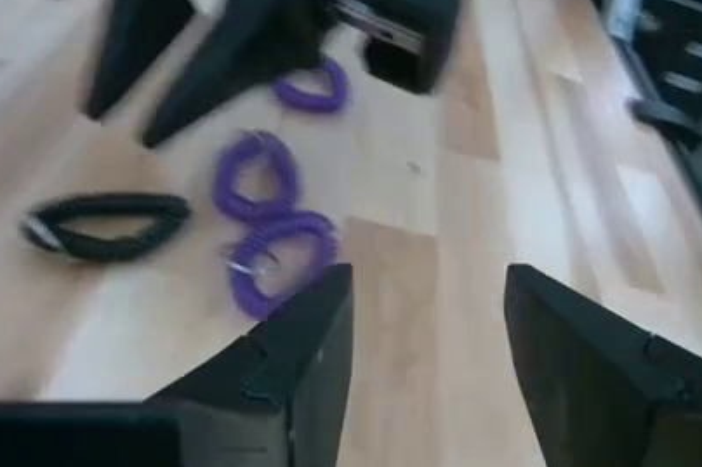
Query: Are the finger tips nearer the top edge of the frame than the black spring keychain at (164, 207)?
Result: No.
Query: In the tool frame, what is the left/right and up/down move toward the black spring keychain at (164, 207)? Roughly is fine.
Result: 10 centimetres left and 3 centimetres down.
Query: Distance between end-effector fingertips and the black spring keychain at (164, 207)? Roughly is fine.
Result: 16 centimetres.
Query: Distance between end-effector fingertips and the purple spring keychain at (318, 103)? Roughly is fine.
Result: 23 centimetres.
